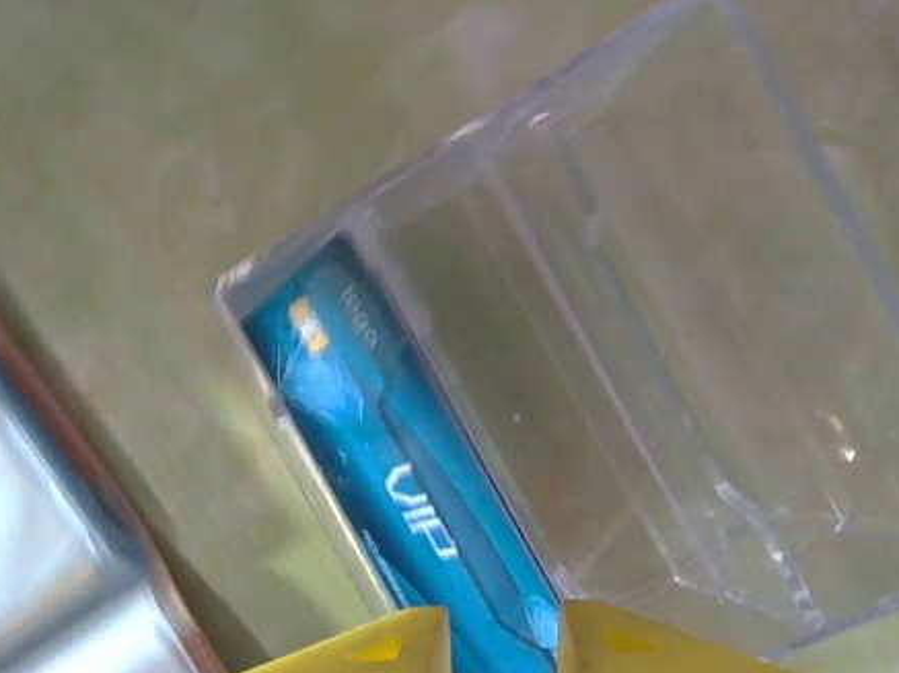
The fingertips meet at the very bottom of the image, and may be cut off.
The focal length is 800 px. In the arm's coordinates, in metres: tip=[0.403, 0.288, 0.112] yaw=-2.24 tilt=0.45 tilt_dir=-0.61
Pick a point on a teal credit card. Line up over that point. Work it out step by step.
Teal credit card: at (412, 472)
Going straight down, the gripper lands at: (511, 534)
Gap right in the image ≈ -0.019 m
Gap up in the image ≈ 0.009 m
Image right, in the arm's axes = (cos(yaw), sin(yaw)) = (cos(-2.24), sin(-2.24)) = (-0.620, -0.784)
Image up, in the arm's axes = (-sin(yaw), cos(yaw)) = (0.784, -0.620)
Move = gap right · image right + gap up · image up = -0.019 · (-0.620, -0.784) + 0.009 · (0.784, -0.620) = (0.019, 0.009) m
Target = tip + move = (0.403, 0.288) + (0.019, 0.009) = (0.422, 0.297) m
Distance to move = √(0.019² + 0.009²) = 0.021 m
Lined up to begin with (within 0.02 m)? 0.021 ≥ 0.02, so no
